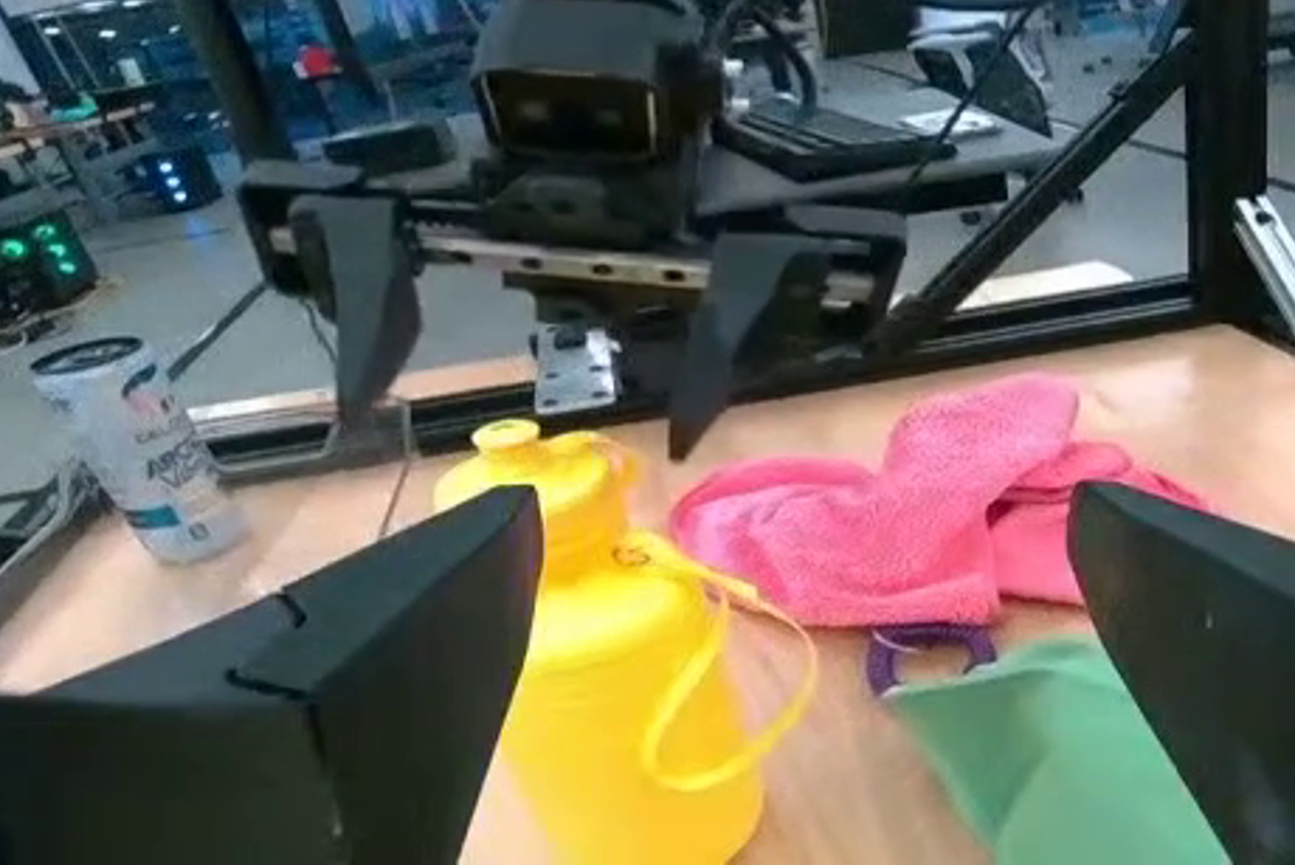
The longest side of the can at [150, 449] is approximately 13.7 centimetres.
